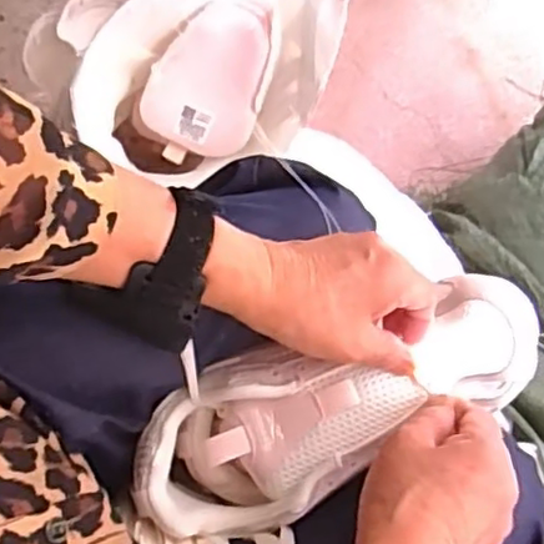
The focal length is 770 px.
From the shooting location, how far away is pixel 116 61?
55.6 cm

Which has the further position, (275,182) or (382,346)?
(275,182)

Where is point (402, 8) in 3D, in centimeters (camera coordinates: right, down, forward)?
(16.8, -34.1, 99.3)

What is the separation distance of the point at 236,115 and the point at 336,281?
25.2 cm

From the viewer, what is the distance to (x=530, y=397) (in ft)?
2.157

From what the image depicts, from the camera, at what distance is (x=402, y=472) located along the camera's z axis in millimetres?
368

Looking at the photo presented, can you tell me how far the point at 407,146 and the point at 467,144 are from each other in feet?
0.240

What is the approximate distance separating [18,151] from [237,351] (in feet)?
0.646

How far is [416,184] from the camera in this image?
0.908 meters

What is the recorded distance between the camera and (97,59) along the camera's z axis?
0.540 meters

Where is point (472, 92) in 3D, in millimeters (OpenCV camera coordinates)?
(251, -224, 967)

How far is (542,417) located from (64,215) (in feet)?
1.579

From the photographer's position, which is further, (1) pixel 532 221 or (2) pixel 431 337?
(1) pixel 532 221

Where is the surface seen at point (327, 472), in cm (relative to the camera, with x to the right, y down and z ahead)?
(3.0, 10.9, 42.7)

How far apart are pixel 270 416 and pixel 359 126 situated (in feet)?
1.887

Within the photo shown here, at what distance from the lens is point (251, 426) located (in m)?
0.440

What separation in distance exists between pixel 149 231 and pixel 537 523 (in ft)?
0.951

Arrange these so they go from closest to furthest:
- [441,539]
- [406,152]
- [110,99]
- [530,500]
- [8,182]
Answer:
[8,182]
[441,539]
[530,500]
[110,99]
[406,152]

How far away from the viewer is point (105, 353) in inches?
17.21

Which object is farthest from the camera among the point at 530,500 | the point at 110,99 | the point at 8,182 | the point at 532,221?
the point at 532,221

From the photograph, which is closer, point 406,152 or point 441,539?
point 441,539

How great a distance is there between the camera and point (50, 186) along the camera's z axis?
305mm

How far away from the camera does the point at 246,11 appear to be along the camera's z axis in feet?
1.800
